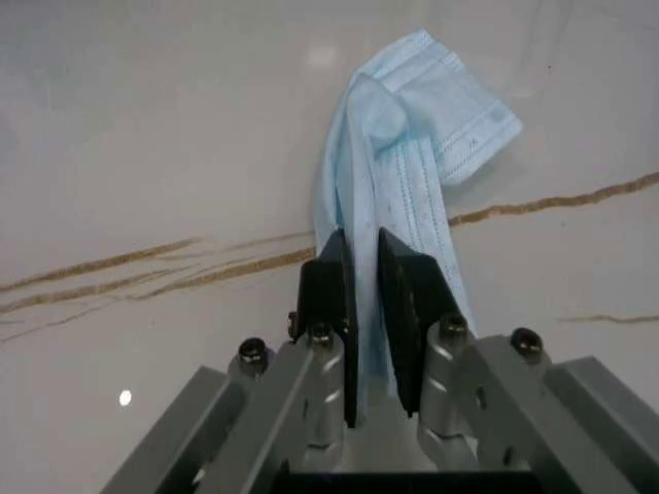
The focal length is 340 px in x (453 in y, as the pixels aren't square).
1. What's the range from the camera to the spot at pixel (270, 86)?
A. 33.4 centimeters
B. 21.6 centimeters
B
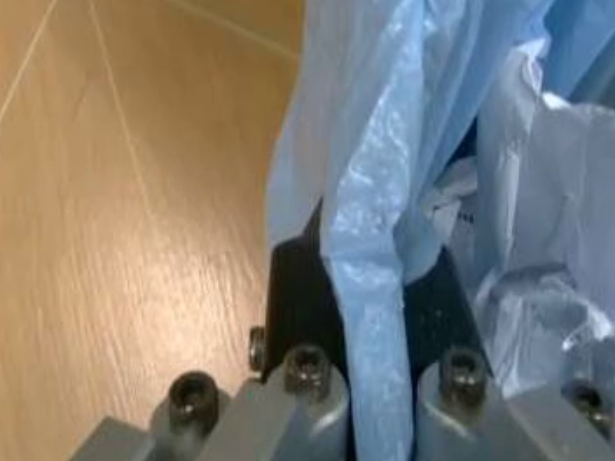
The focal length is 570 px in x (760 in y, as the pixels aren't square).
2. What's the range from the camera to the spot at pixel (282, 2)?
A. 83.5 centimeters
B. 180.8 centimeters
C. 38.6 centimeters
C
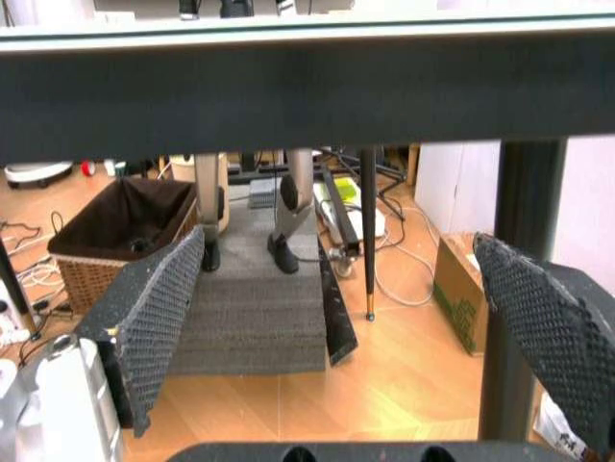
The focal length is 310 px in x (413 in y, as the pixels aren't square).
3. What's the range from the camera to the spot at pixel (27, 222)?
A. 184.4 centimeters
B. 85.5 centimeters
A
